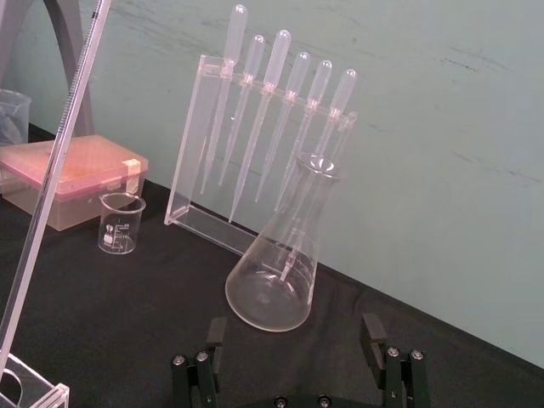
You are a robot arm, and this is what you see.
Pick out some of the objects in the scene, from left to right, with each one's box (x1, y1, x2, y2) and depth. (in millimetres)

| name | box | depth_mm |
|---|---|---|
| pink lidded plastic box | [0, 135, 148, 230] | 346 |
| clear plastic container | [0, 89, 31, 146] | 388 |
| small glass beaker | [98, 192, 145, 254] | 299 |
| clear acrylic pipette rack | [165, 55, 357, 254] | 359 |
| plastic transfer pipette | [201, 4, 247, 194] | 325 |
| plastic transfer pipette | [218, 35, 265, 185] | 313 |
| glass erlenmeyer flask | [225, 153, 339, 332] | 294 |
| plastic transfer pipette | [229, 30, 291, 222] | 304 |
| plastic transfer pipette | [255, 52, 310, 202] | 309 |
| plastic transfer pipette | [275, 60, 332, 211] | 306 |
| plastic transfer pipette | [315, 69, 357, 156] | 304 |

